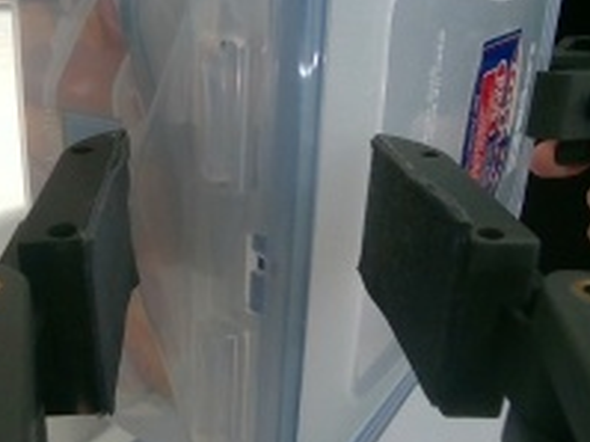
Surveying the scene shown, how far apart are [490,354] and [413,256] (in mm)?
17

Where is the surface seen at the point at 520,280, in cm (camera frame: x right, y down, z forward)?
(2.8, 0.7, 8.5)

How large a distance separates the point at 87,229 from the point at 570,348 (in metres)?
0.056

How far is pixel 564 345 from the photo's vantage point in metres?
0.072

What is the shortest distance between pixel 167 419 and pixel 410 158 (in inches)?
3.73

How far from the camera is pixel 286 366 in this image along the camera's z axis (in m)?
0.132

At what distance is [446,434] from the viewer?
572mm

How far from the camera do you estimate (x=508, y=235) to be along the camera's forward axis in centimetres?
8.6

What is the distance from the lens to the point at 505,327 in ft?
0.284

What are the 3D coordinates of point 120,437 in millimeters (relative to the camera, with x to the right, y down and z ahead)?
(-100, 123, 359)

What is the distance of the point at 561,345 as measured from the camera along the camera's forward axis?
72 millimetres

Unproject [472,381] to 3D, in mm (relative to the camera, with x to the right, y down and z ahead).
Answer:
(24, 22, 92)

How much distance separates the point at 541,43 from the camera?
0.280 meters

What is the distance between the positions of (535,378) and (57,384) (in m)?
0.060

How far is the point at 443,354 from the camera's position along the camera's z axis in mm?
91

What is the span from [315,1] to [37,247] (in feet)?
0.192

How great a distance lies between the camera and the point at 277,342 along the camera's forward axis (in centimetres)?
13.0
